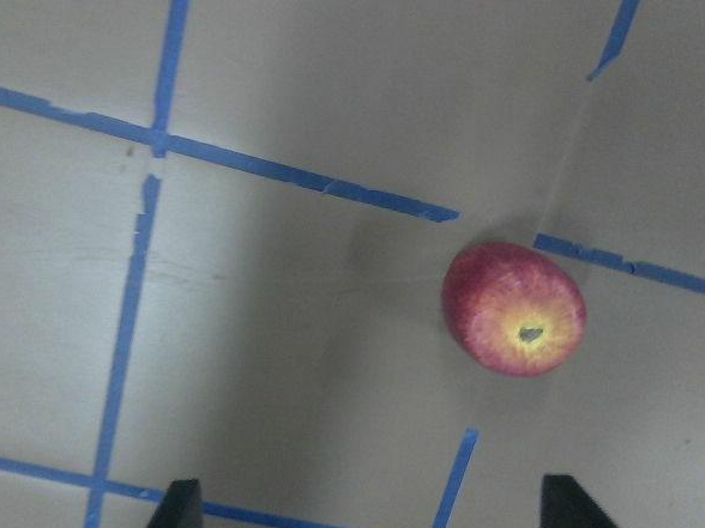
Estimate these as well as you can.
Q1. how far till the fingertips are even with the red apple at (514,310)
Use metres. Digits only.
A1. 0.142

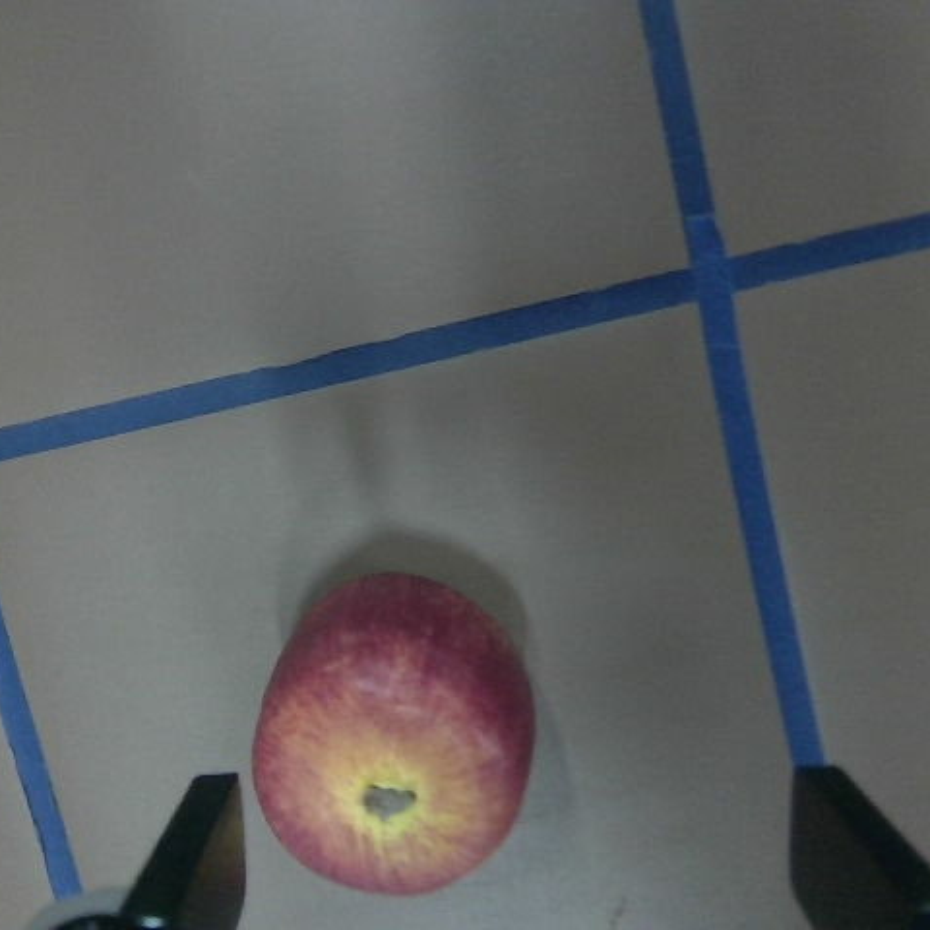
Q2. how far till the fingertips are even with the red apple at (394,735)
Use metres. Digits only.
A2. 0.052

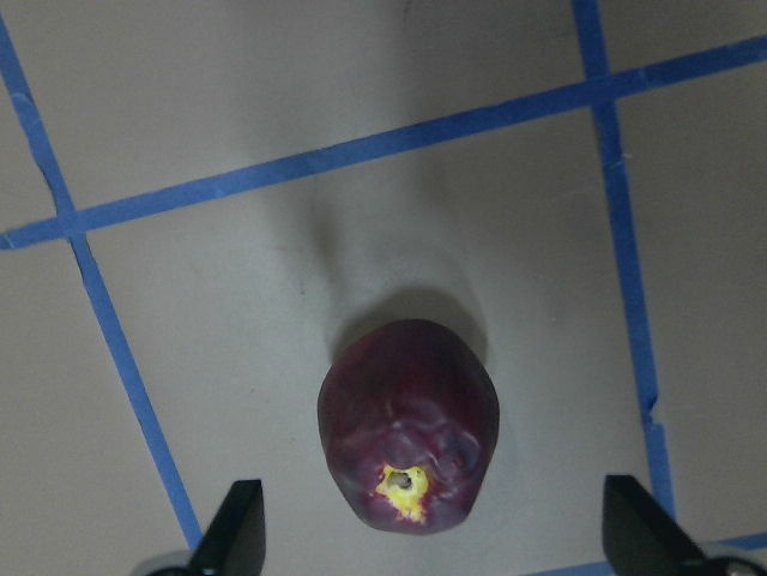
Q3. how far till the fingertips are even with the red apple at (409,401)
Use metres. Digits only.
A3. 0.041

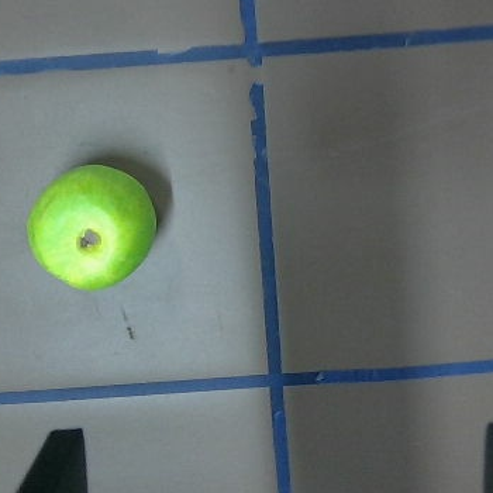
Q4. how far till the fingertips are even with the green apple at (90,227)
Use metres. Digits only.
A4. 0.231

